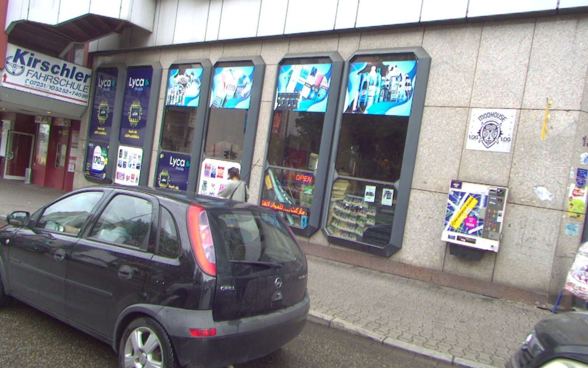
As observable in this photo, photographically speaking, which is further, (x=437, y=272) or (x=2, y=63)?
(x=2, y=63)

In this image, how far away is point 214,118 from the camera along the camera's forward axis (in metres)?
11.0

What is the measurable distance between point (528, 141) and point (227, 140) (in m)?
7.62

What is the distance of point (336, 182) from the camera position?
331 inches

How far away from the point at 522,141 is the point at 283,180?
4893 mm

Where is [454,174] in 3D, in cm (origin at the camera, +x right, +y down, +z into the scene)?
(287, -17, 714)

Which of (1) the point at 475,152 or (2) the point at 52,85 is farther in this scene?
(2) the point at 52,85

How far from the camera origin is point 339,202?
28.4 feet

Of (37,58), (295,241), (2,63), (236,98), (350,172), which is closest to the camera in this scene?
(295,241)

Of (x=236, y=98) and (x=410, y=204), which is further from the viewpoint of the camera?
(x=236, y=98)

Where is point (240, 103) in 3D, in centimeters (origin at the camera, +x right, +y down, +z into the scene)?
(-131, -190, 1011)

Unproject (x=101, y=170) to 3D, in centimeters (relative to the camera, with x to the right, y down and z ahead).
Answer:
(-642, -41, 1367)

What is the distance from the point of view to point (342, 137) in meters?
8.60

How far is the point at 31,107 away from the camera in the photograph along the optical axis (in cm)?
1350

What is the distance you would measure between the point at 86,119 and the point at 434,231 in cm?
1285

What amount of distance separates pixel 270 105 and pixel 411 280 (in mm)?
5052

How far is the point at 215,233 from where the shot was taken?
2884 millimetres

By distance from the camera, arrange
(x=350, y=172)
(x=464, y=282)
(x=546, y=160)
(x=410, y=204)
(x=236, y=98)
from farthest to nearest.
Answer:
(x=236, y=98)
(x=350, y=172)
(x=410, y=204)
(x=464, y=282)
(x=546, y=160)

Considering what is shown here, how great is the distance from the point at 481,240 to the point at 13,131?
1989 cm

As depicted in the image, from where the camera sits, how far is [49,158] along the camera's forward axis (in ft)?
56.8

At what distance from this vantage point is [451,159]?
7.18 meters

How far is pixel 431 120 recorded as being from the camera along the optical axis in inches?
293

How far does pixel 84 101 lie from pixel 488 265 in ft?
45.6
